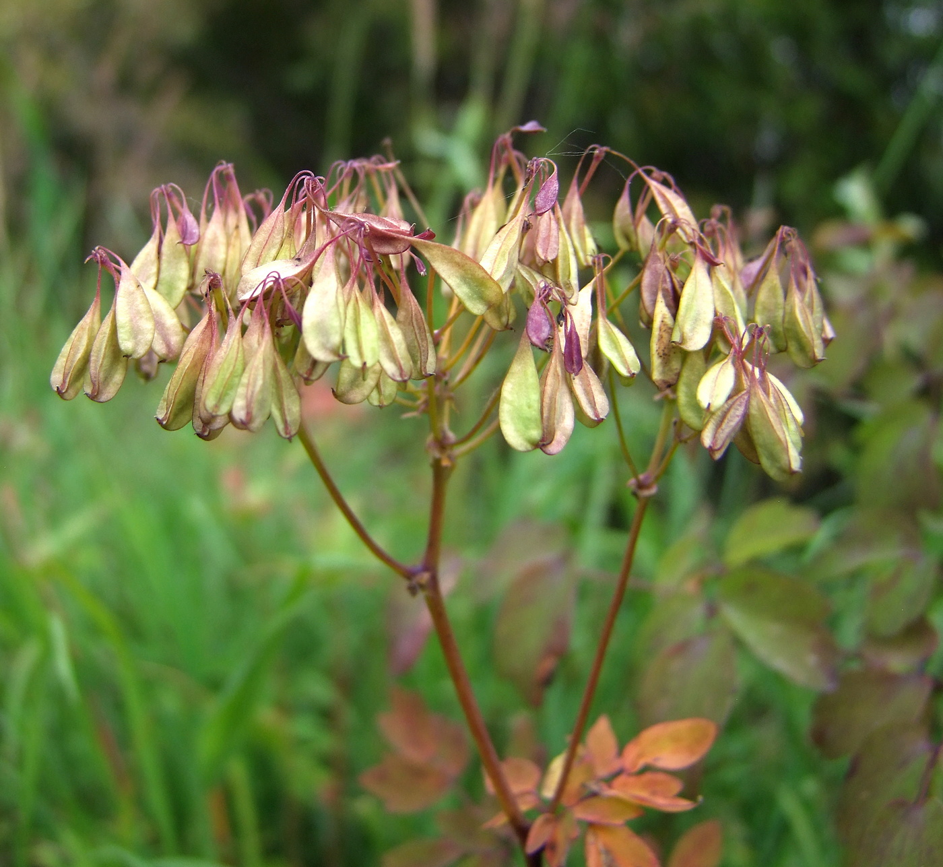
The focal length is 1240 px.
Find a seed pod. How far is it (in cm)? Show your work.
Position in the image: (521, 401)
Endpoints: (521, 451), (523, 334)
Span in the image = sqrt((523 - 521)^2 + (451 - 334)^2) = 117 px
True span: about 1.3 cm
Depth = focal length * true span / span in the image = 1240 * 1.3 / 117 = 13.8 cm
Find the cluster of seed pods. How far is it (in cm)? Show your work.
Position in the image: (499, 259)
Endpoints: (97, 294), (827, 322)
Span in the image = sqrt((827 - 97)^2 + (322 - 294)^2) = 731 px
True span: about 8.4 cm
Depth = focal length * true span / span in the image = 1240 * 8.4 / 731 = 14.2 cm
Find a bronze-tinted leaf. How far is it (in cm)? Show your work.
Position in the image: (782, 624)
Endpoints: (732, 572), (834, 681)
Span in the image = sqrt((834 - 732)^2 + (681 - 572)^2) = 149 px
True span: about 2.1 cm
Depth = focal length * true span / span in the image = 1240 * 2.1 / 149 = 17.5 cm
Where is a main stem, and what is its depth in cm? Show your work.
Position in the image: (457, 659)
Endpoints: (434, 461), (530, 862)
Span in the image = sqrt((530 - 434)^2 + (862 - 461)^2) = 412 px
True span: about 5.1 cm
Depth = focal length * true span / span in the image = 1240 * 5.1 / 412 = 15.3 cm
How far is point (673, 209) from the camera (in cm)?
15.0
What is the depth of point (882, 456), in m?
0.206
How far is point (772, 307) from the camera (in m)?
0.150
